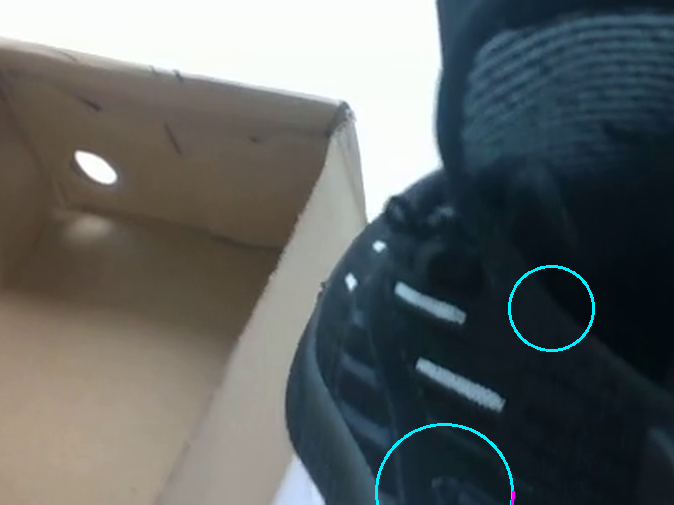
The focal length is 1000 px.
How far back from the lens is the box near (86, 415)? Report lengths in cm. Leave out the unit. 52
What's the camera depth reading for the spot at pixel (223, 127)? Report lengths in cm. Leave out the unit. 49
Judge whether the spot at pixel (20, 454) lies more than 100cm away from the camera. nope
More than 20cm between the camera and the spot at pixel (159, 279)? yep
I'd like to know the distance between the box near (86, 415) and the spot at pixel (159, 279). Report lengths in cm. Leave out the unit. 9
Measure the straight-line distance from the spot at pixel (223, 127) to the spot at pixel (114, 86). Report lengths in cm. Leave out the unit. 6
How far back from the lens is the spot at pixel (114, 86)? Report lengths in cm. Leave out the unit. 50
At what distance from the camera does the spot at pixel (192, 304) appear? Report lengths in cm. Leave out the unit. 55
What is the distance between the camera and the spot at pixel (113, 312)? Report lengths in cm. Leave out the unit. 56
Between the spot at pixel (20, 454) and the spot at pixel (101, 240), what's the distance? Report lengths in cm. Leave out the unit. 14
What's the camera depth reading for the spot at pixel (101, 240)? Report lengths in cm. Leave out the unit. 59
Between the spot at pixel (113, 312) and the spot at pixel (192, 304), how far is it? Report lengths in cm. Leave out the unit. 4
